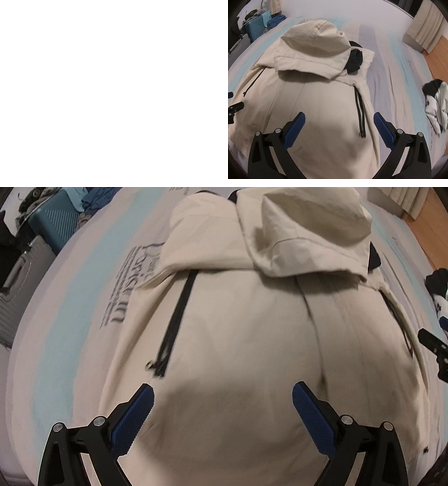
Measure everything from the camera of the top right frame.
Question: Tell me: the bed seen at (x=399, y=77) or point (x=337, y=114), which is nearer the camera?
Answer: point (x=337, y=114)

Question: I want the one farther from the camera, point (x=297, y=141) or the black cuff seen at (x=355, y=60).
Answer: the black cuff seen at (x=355, y=60)

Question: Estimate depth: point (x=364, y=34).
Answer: approx. 56.3 centimetres

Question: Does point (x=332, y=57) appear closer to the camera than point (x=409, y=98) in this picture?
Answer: yes

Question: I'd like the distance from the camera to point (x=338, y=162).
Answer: approx. 15.4 centimetres

